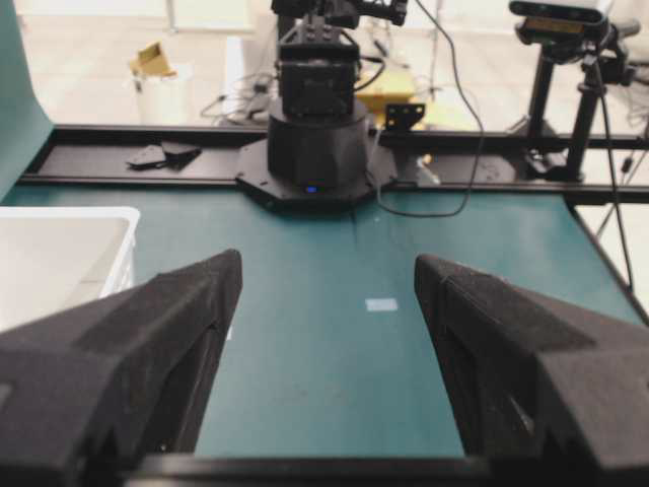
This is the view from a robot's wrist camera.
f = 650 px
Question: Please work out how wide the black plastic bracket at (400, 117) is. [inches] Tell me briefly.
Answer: 2.2 inches or so.

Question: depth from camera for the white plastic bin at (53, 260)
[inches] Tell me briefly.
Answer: The camera is 21.8 inches from the white plastic bin at (53, 260).

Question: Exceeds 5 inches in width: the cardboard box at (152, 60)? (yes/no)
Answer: Yes.

